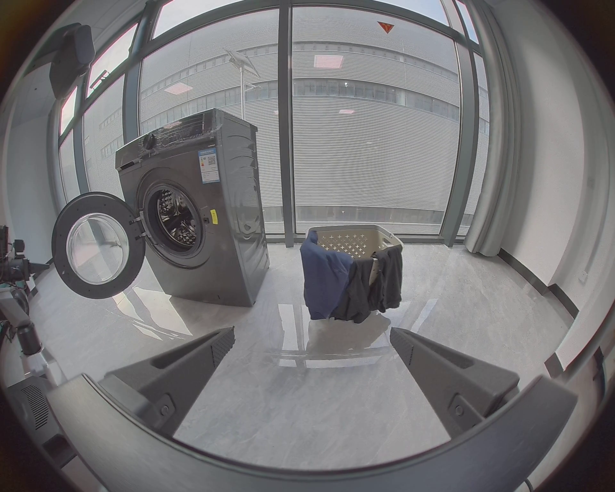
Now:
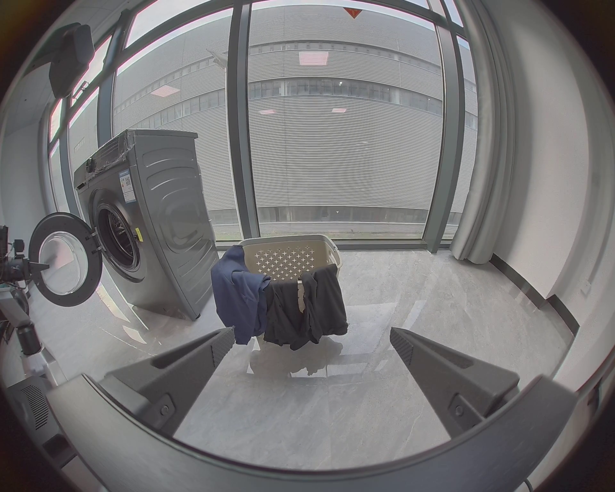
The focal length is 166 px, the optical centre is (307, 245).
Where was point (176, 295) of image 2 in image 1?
[240, 280]
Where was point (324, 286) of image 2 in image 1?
[393, 262]
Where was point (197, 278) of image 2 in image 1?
[255, 265]
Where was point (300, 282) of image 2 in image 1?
[375, 259]
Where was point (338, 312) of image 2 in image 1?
[398, 286]
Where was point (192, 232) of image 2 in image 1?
[253, 220]
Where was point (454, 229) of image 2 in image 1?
[466, 229]
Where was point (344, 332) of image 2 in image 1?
[397, 305]
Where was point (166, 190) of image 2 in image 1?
[239, 177]
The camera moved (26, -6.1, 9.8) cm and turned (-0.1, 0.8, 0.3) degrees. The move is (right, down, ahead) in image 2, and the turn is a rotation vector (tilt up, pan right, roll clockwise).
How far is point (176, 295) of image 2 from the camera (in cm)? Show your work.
Match in image 1: (240, 280)
Lens distortion: too large to triangulate
Estimated depth ≈ 57.2 cm
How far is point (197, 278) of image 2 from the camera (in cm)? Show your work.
Match in image 1: (255, 265)
Lens distortion: too large to triangulate
Estimated depth ≈ 71.3 cm
